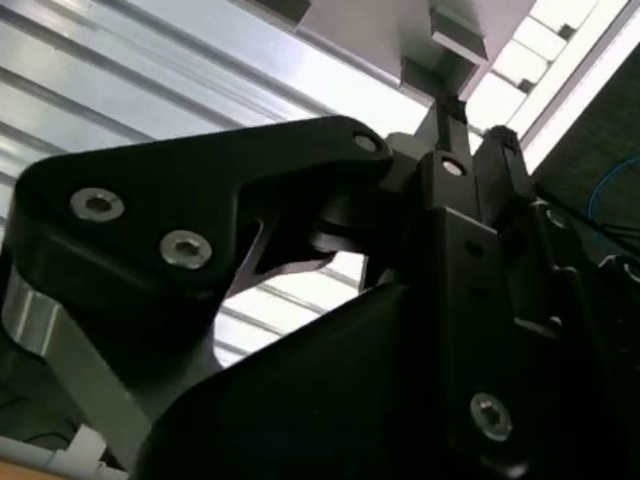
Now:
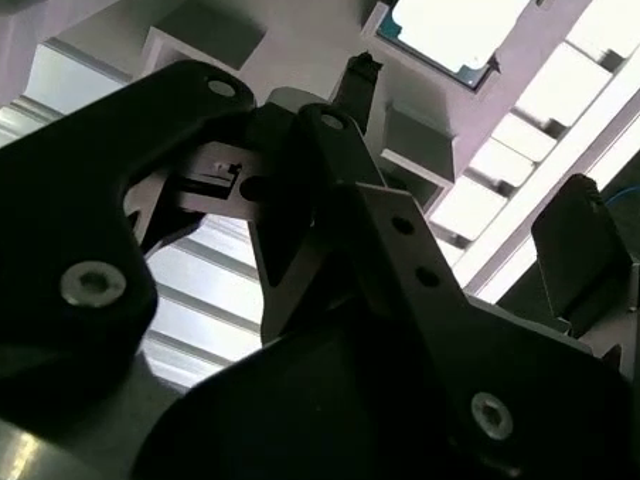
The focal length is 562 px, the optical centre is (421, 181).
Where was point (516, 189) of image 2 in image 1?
[533, 85]
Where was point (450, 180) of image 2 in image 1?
[485, 58]
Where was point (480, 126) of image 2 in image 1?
[505, 27]
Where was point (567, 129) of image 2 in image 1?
[574, 31]
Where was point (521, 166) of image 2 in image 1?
[538, 65]
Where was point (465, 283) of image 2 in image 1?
hidden
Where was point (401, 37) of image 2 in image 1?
out of view
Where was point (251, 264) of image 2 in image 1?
hidden
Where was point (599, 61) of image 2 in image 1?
out of view
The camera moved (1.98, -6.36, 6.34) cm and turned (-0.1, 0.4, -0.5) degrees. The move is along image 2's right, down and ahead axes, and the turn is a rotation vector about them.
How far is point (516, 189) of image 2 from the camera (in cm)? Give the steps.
In image 1: (533, 85)
Lens distortion: small
Without the rotation = (533, 85) rotated by (0.1, -0.4, 0.5) degrees = (530, 85)
Parallax in y = 85 − 189 = -104 px
Pixels from centre = 85 − 181 = -96 px
Depth = (focal length × move down − pixels from centre × move ahead) ÷ parallax = (562 × (-6.36) − (-96) × 6.34) ÷ (-104) = (-3574.32 − (-608.64)) ÷ (-104) = -2965.68 ÷ (-104) = 28.5 cm
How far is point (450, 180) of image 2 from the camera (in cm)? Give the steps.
In image 1: (485, 58)
Lens distortion: small
Without the rotation = (485, 58) rotated by (0.1, -0.4, 0.5) degrees = (482, 58)
Parallax in y = 58 − 180 = -122 px
Pixels from centre = 58 − 181 = -123 px
Depth = (focal length × move down − pixels from centre × move ahead) ÷ parallax = (562 × (-6.36) − (-123) × 6.34) ÷ (-122) = (-3574.32 − (-779.82)) ÷ (-122) = -2794.5 ÷ (-122) = 22.9 cm
